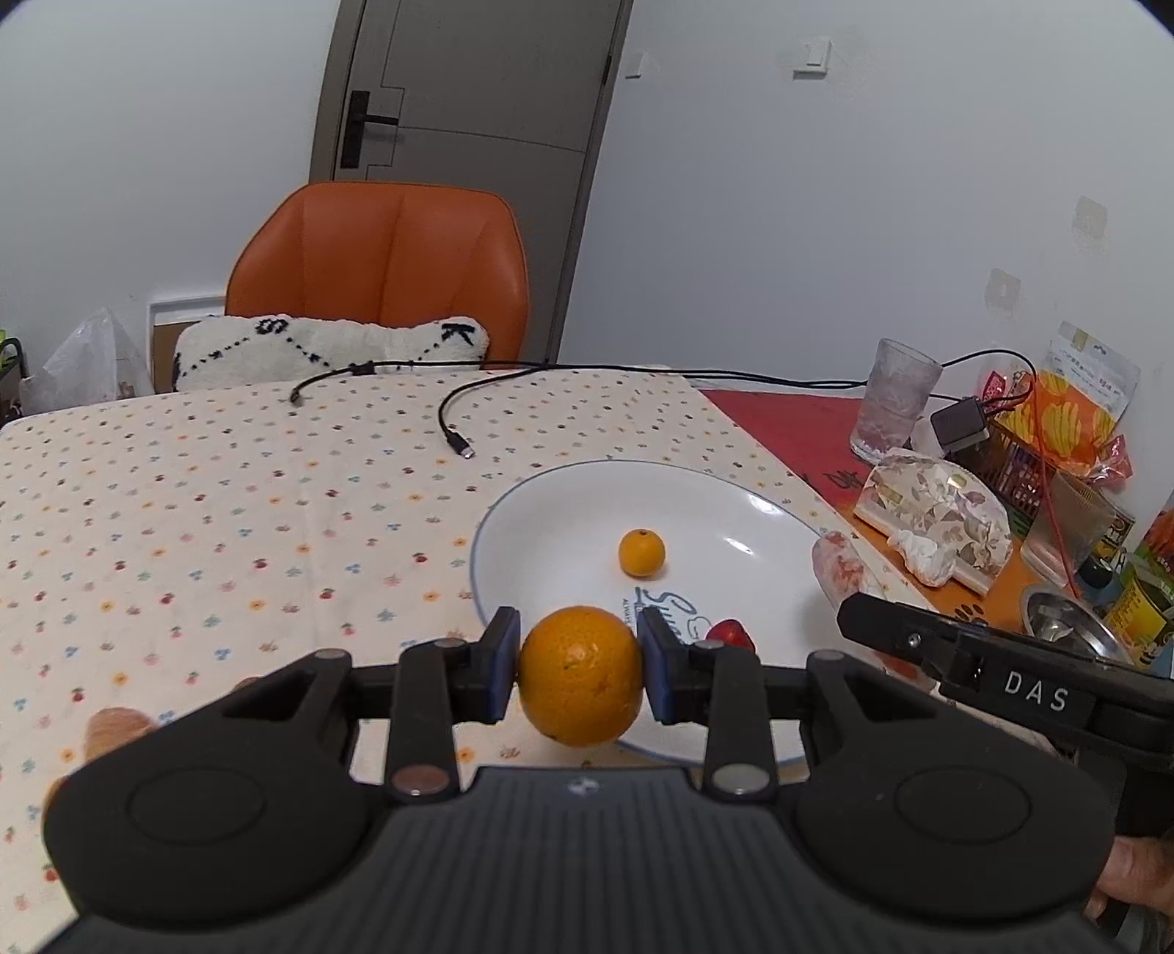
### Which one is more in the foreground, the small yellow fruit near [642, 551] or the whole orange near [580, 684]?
whole orange

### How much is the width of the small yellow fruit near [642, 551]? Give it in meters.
0.025

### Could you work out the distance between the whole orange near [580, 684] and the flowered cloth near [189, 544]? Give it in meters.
0.245

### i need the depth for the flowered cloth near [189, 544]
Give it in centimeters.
24.1

